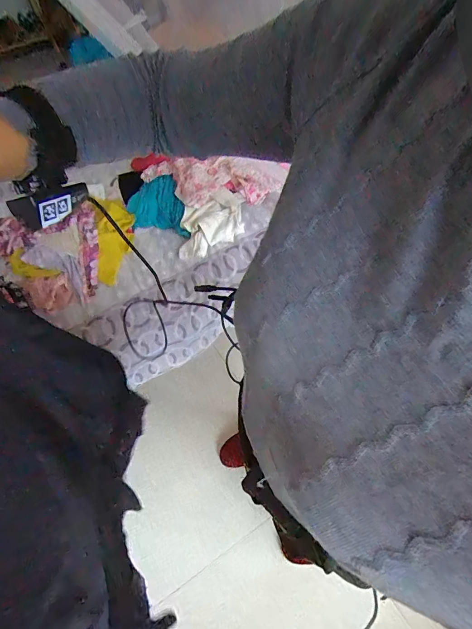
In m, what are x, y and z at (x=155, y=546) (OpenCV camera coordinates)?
(-0.258, 0.741, 1.138)

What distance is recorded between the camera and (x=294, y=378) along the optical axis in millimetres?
215

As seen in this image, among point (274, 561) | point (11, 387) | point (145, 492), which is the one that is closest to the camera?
point (11, 387)

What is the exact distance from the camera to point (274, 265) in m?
0.24

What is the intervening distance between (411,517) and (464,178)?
0.15 meters

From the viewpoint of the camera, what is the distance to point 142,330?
1.01 meters

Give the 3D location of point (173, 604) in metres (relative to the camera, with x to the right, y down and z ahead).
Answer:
(-0.184, 0.851, 1.045)

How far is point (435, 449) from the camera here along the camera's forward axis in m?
0.16

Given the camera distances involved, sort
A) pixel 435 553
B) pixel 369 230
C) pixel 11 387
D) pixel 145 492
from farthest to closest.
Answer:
1. pixel 145 492
2. pixel 11 387
3. pixel 369 230
4. pixel 435 553

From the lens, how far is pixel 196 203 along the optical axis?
1128 mm

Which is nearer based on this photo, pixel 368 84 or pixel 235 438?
pixel 368 84

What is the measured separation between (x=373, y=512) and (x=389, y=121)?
0.20 meters

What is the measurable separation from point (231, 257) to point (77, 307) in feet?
1.58

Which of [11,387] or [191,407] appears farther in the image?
[191,407]

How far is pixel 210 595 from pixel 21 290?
1.06 meters

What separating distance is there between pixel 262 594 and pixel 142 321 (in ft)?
2.90

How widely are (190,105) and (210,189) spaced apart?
80.1 cm

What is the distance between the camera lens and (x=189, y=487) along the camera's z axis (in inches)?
49.48

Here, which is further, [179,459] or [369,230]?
[179,459]

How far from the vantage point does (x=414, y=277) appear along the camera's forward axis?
0.17m

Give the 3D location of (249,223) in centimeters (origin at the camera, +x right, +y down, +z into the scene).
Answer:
(4.3, -29.5, 115.1)

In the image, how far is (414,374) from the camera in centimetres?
17.2

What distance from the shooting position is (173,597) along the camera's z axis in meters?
1.05
